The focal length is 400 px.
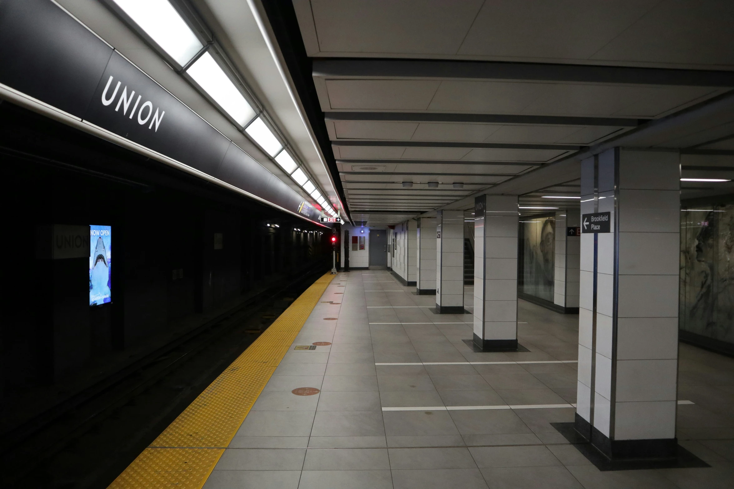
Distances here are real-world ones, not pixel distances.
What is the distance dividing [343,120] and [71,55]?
194 centimetres

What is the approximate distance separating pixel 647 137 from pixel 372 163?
305 cm

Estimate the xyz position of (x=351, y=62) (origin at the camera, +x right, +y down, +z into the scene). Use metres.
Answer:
(-0.10, -1.15, 2.52)

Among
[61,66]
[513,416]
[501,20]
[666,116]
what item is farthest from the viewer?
[513,416]

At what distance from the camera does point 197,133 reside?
506 cm

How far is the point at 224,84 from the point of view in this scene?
12.2 feet

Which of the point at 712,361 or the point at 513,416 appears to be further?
the point at 712,361

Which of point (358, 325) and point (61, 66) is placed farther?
point (358, 325)

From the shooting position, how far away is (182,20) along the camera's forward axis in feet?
8.78

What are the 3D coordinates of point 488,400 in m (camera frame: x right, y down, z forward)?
(1.59, 2.04, 5.23)

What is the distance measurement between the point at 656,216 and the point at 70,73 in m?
5.11

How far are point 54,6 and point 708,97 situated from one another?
428 centimetres

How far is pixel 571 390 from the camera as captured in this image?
5.63 metres

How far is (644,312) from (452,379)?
9.45 ft

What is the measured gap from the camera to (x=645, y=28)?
77.2 inches

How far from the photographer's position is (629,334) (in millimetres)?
3941

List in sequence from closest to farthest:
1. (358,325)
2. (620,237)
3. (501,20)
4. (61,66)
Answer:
(501,20)
(61,66)
(620,237)
(358,325)

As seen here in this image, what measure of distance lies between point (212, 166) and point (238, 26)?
3383mm

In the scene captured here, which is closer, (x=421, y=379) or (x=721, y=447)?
(x=721, y=447)

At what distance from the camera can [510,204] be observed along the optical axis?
783 centimetres

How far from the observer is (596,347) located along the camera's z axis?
13.8 feet

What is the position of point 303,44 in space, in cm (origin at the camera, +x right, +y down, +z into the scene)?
(-39, -125, 249)

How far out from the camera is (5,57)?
2.21 metres
